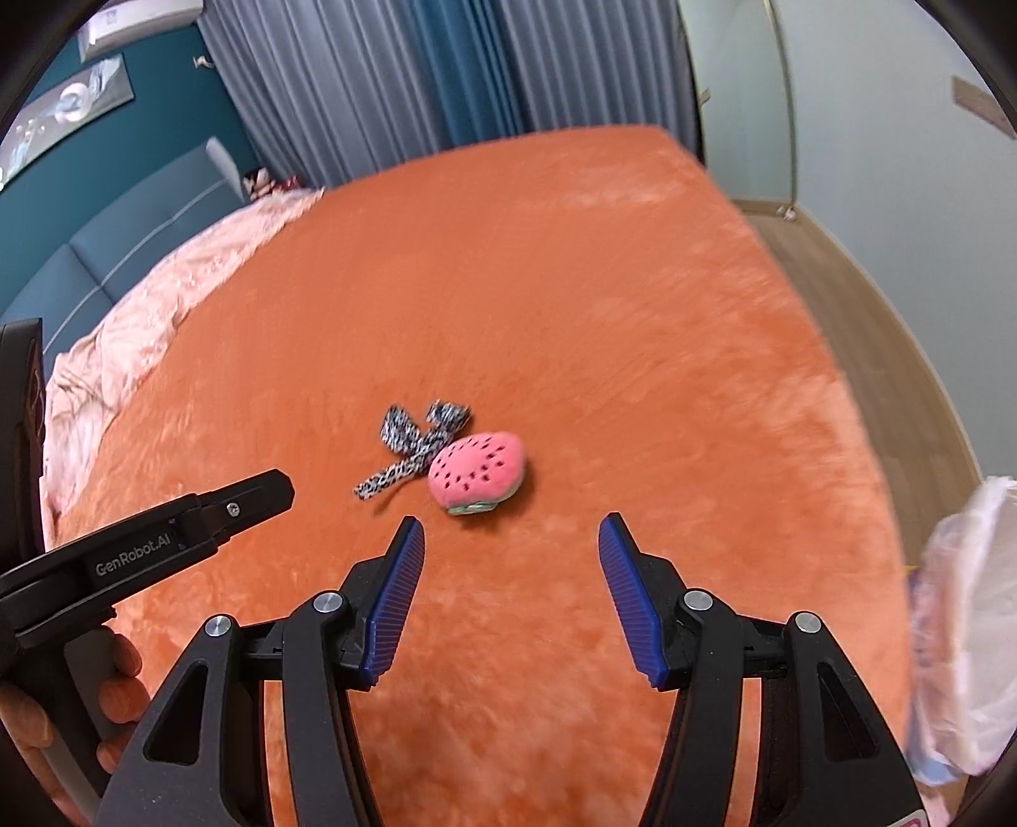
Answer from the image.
Would you mind estimating how wide the pink watermelon toy is? I need it in inches. Tell me briefly.
Probably around 2.8 inches.
In three-dimensional space, how far apart are the orange blanket near [577, 288] and the pink watermelon toy near [482, 469]? I need it in inches. Answer in a sentence.
I'd say 10.5 inches.
Camera distance of the pink watermelon toy? I need it in inches. Answer in a sentence.
It's 10.5 inches away.
